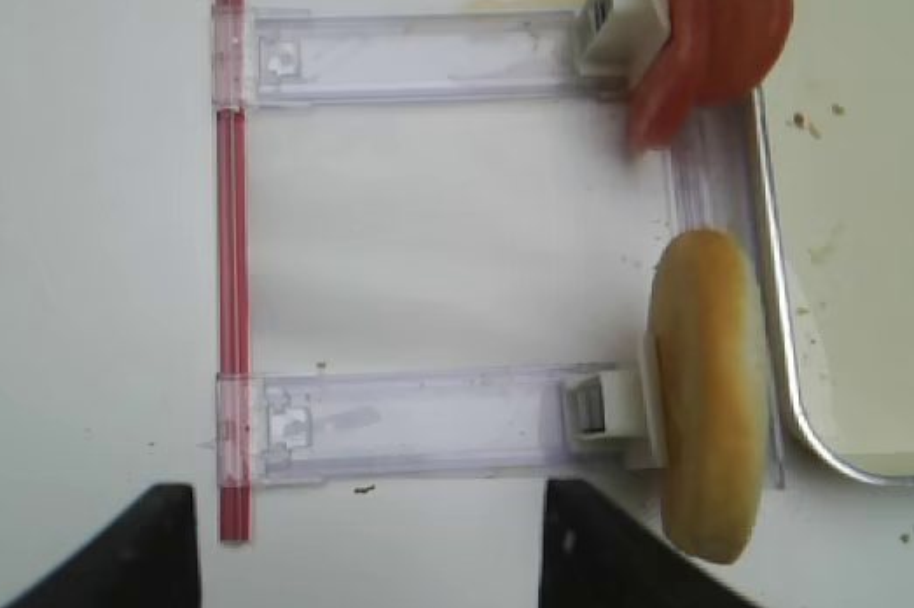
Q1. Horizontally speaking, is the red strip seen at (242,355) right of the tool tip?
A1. No.

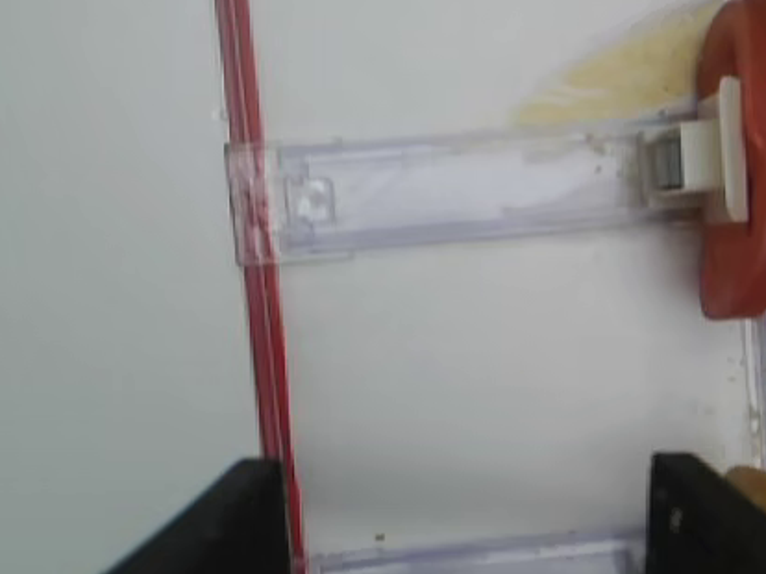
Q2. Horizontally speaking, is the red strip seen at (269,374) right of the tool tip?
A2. No.

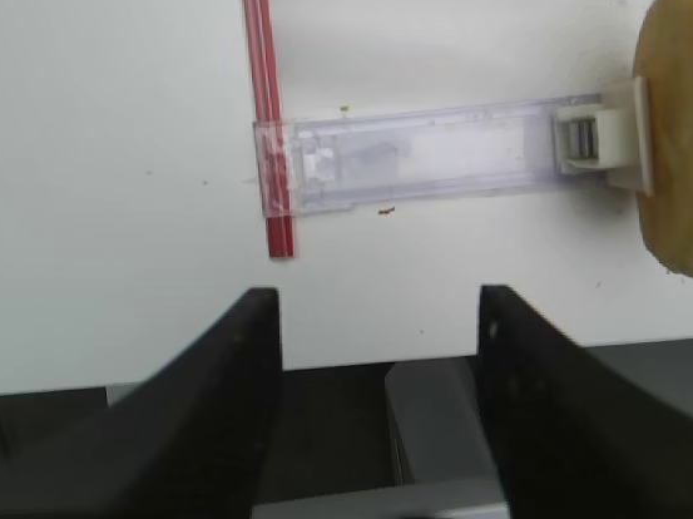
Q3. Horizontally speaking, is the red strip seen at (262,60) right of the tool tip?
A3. No.

